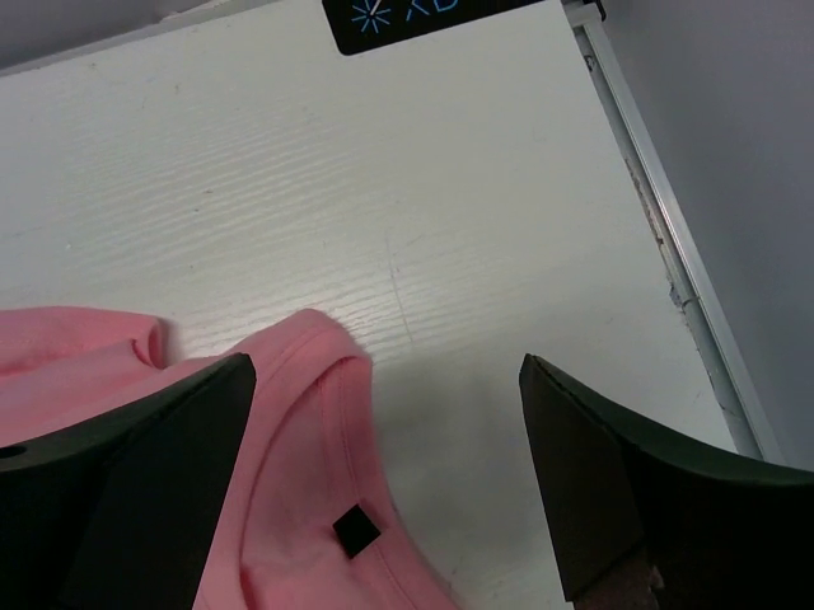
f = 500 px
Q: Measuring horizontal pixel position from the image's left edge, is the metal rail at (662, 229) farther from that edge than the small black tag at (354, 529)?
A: Yes
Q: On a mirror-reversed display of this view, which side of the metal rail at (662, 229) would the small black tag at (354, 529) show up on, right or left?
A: Right
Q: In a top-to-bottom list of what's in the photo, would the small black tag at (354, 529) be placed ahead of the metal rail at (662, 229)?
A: No
